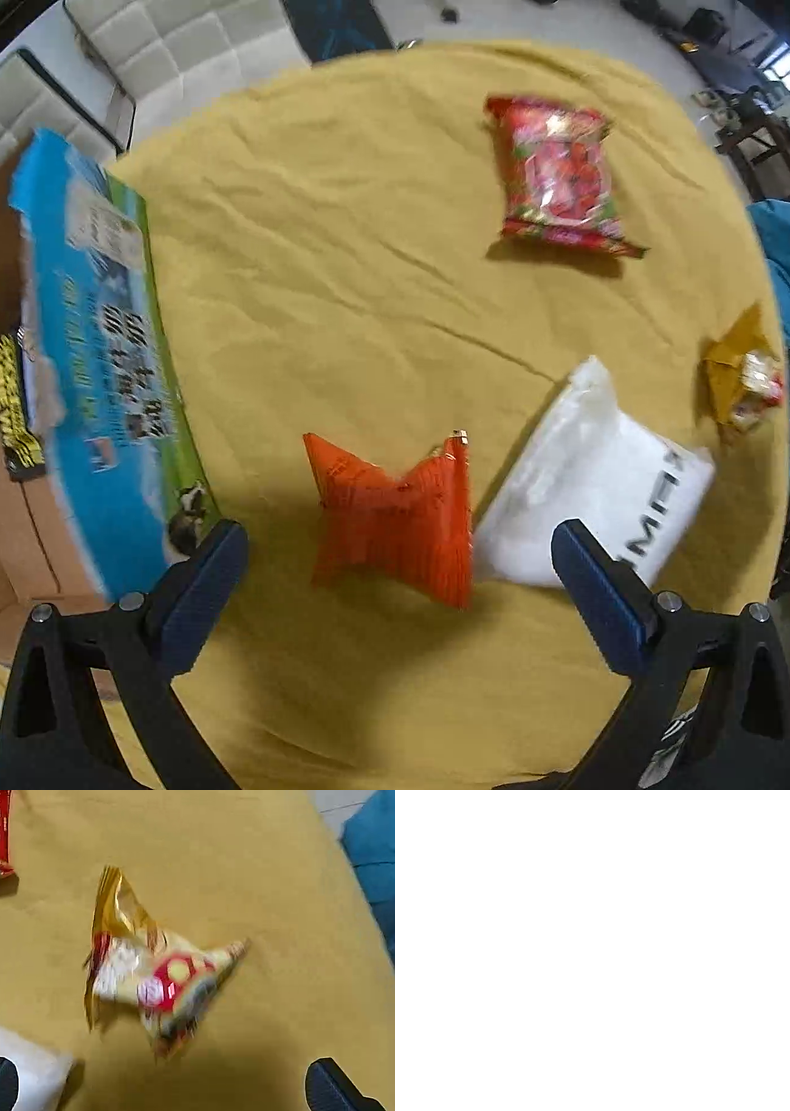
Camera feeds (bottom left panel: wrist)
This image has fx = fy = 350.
Range to the glossy gold snack bag near (157, 974) in centimeters?
Roughly 15.1 cm.
From this vantage point, how far off is point (262, 854) in centimeters?
Roughly 19.1 cm.
Give the range difference of point (387, 863) relative to point (373, 1076). I need it in centimeters.
Roughly 26.0 cm.
